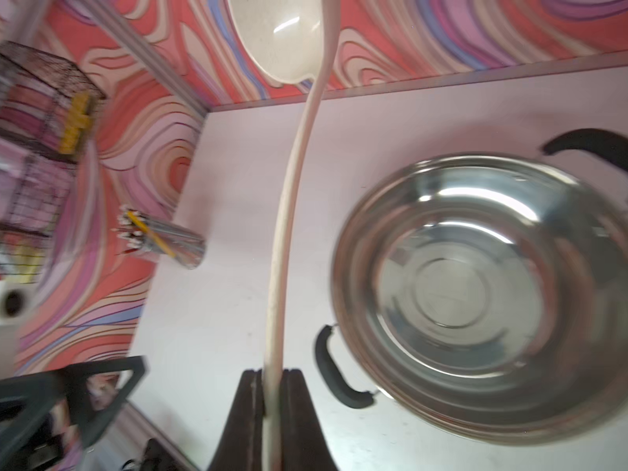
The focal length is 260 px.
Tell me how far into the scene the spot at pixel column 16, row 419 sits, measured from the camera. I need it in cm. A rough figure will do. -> 13 cm.
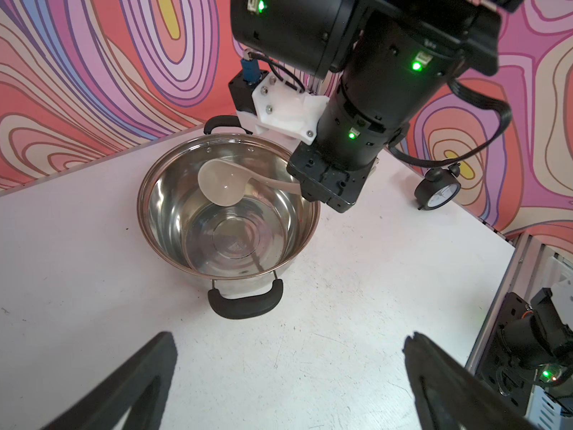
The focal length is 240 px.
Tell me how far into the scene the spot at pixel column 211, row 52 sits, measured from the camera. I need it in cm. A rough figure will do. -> 56 cm.
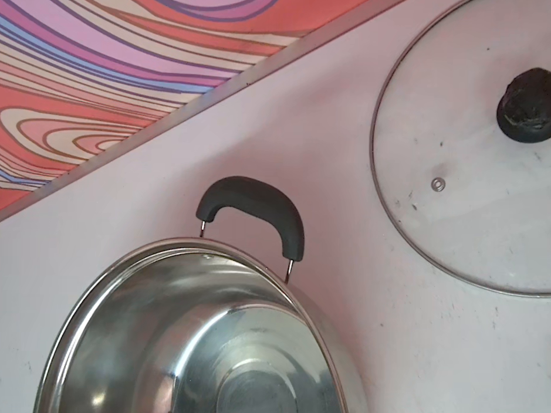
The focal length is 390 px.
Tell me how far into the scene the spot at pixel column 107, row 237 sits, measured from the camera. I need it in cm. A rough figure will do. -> 50 cm.
